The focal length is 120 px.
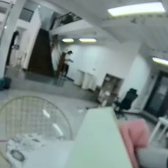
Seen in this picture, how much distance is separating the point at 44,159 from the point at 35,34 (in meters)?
5.070

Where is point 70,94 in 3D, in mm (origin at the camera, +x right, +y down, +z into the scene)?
(-473, 353, 4058)

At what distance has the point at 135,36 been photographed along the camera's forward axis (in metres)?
3.784

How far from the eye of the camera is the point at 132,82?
4183 mm

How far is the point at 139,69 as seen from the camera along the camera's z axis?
4165 mm

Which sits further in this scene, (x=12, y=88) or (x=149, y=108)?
(x=149, y=108)

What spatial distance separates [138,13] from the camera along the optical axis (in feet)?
8.453

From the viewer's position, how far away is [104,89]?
4.373 meters

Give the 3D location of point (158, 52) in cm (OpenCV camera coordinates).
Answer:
(269.0, -131.0, 388.7)

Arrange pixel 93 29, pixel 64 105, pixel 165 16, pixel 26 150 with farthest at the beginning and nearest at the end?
pixel 93 29 → pixel 64 105 → pixel 165 16 → pixel 26 150

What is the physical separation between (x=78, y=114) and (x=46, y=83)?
5.124 feet

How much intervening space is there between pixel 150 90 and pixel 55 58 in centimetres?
507.2

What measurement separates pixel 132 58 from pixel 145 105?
9.056ft

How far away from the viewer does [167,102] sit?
4504mm

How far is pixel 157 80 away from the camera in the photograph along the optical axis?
5124 mm

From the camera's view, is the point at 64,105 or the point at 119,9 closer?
the point at 119,9

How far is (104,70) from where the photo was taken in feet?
15.499
